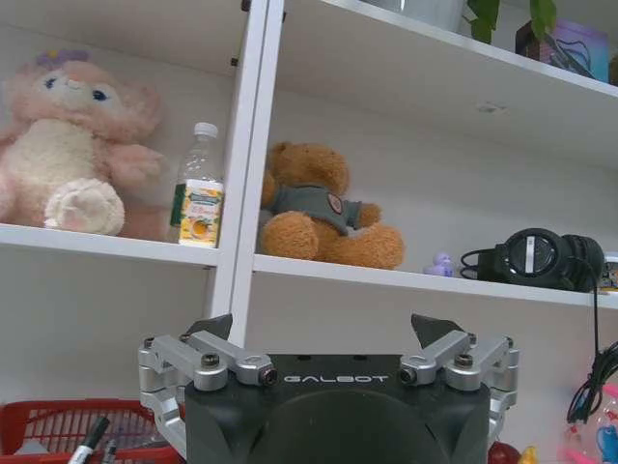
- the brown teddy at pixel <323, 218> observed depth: 0.556 meters
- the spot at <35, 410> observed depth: 0.526 meters
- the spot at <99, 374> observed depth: 0.570 meters
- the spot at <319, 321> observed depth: 0.685 meters
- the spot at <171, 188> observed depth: 0.609 meters
